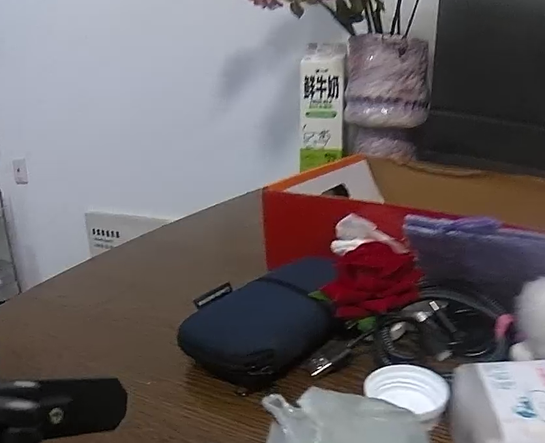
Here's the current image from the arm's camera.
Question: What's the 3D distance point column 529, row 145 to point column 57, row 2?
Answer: 52.6 in.

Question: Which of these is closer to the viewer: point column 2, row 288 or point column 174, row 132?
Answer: Point column 174, row 132.

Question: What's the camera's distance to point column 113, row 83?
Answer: 47.6 in.

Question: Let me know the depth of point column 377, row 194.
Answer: 22.9 in.

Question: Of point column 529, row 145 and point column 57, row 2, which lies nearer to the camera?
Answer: Point column 529, row 145.

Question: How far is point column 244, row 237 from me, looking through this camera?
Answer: 20.4 in.

